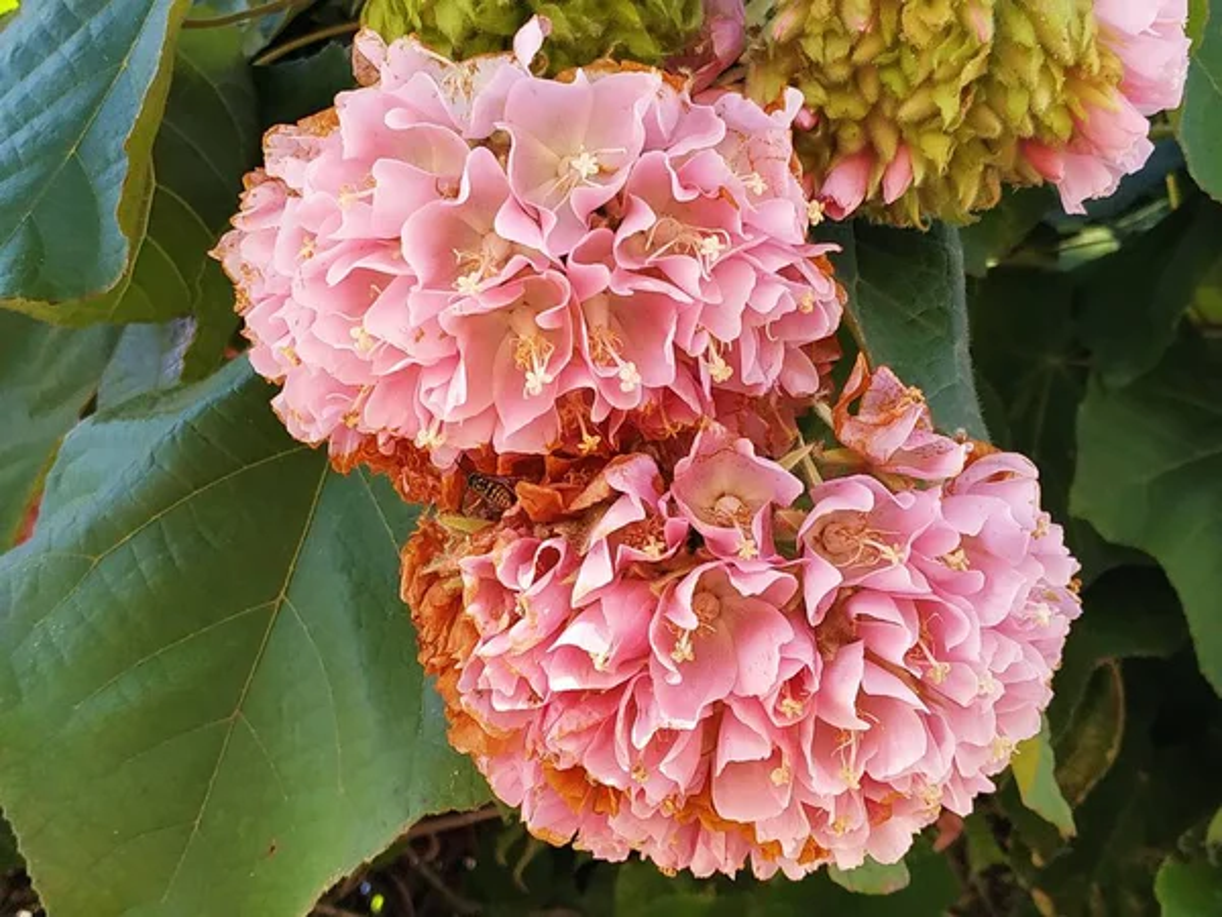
Prompt: Determine the length of the pink blossom ball at (746, 655).
1) 14 centimeters 2) 7 centimeters
Response: 1) 14 centimeters

